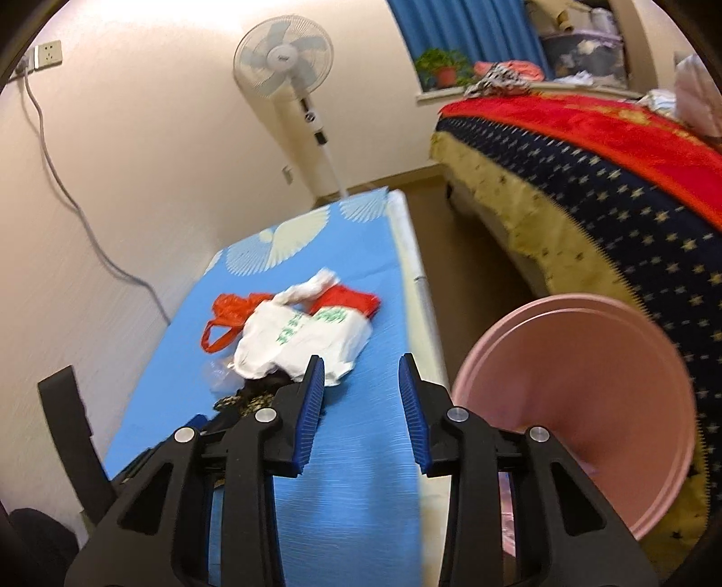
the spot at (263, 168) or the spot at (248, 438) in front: spot at (248, 438)
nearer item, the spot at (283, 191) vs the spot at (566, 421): spot at (566, 421)
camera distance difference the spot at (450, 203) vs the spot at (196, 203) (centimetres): 62.3
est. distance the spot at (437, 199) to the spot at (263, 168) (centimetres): 82.9
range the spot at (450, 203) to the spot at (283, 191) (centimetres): 77.8
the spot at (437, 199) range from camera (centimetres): 127.8
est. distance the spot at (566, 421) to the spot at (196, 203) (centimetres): 88.7
